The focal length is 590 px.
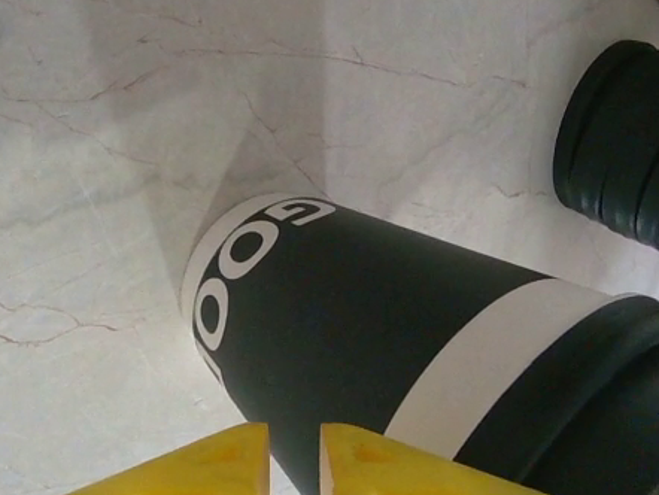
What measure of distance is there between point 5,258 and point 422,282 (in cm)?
10.1

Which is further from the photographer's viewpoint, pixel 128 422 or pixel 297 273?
pixel 128 422

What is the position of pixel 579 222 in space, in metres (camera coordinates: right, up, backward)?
(0.141, 0.014, -0.341)

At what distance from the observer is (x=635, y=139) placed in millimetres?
263

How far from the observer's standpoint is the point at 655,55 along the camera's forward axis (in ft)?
0.913

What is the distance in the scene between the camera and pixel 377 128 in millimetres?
208

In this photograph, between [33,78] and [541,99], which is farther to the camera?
[541,99]

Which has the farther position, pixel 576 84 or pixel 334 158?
pixel 576 84

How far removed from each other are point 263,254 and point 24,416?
82 millimetres

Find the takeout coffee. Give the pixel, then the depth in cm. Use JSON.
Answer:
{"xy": [389, 351], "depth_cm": 11.5}

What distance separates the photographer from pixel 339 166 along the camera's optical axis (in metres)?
0.203

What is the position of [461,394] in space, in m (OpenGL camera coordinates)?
(0.022, -0.025, -0.102)

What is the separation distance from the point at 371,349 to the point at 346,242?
1.43 inches

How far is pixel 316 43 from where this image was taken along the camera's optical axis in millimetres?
177

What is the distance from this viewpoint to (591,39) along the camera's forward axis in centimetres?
27.6

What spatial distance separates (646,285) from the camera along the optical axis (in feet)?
1.492

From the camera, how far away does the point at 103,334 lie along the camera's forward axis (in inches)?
6.56

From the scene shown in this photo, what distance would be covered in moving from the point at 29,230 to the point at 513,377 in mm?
117
